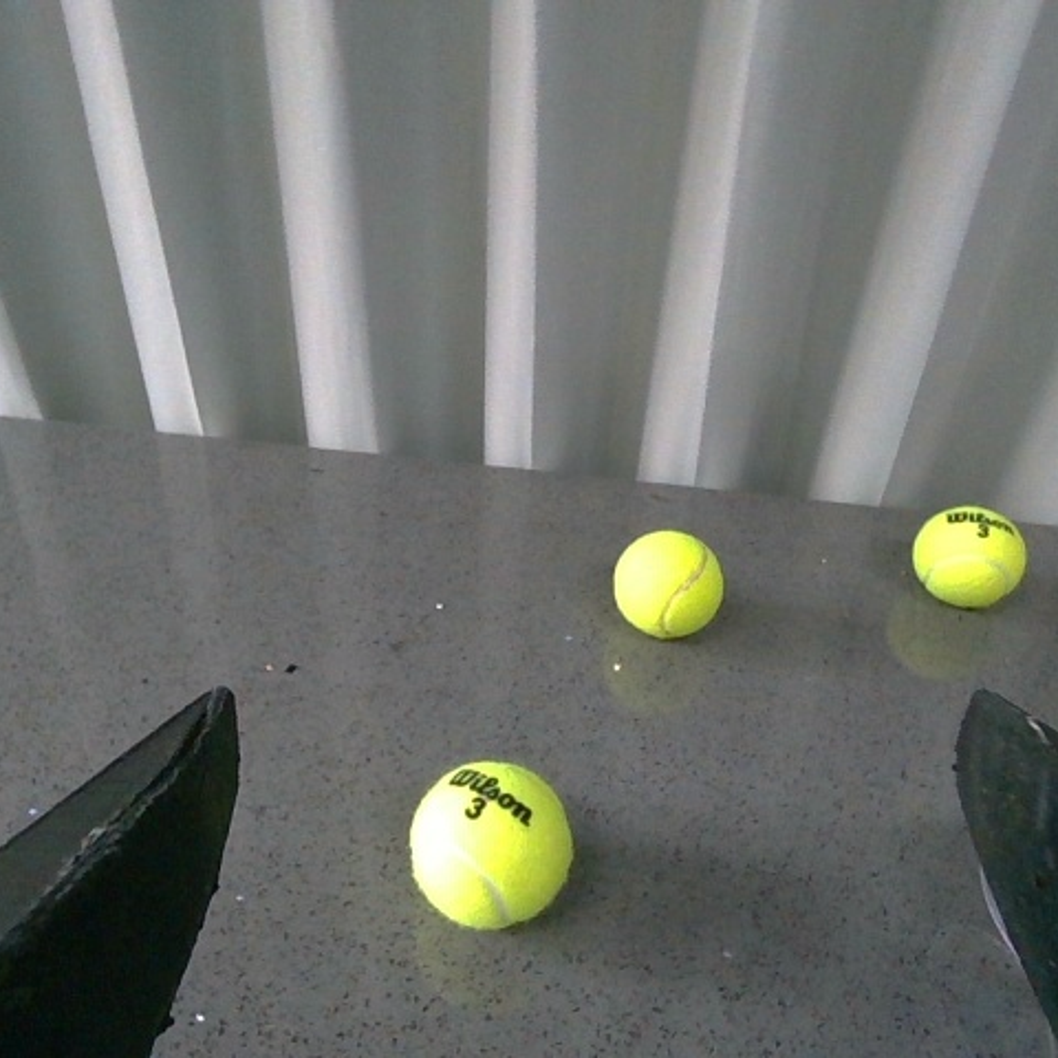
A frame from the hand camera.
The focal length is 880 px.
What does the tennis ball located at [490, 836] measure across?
6.6 centimeters

